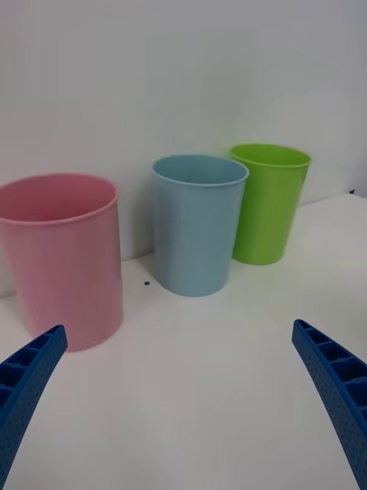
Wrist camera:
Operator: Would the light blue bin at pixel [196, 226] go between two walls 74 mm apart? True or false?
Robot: false
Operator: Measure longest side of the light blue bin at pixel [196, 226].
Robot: 268 mm
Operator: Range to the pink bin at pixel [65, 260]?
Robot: 362 mm
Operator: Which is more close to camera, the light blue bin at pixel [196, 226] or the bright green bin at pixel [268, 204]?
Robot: the light blue bin
